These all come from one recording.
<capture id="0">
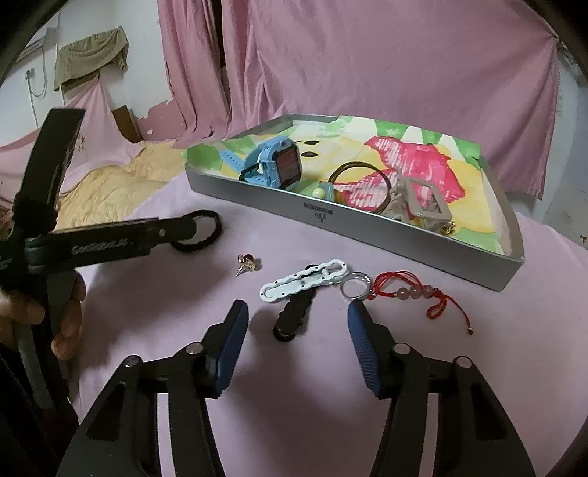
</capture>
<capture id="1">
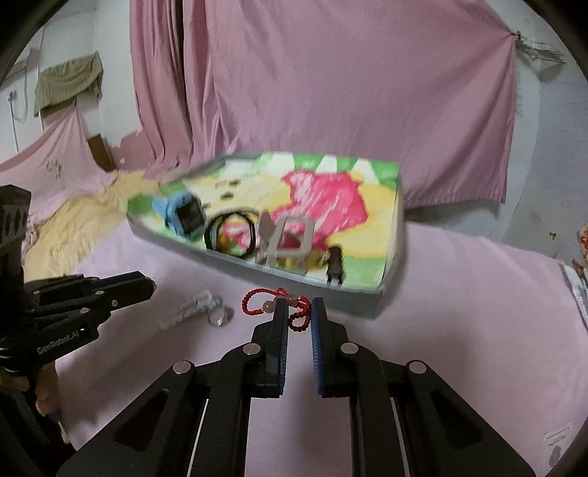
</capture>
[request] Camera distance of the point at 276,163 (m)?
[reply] 0.378
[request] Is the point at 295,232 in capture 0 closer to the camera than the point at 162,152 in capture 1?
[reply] yes
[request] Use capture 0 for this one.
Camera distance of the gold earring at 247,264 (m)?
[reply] 0.159
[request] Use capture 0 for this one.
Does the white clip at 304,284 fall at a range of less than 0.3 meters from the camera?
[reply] yes
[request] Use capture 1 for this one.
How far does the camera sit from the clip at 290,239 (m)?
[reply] 0.235
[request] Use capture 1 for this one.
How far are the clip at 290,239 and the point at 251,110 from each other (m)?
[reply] 0.864
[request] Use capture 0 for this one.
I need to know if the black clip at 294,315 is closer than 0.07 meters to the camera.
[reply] no
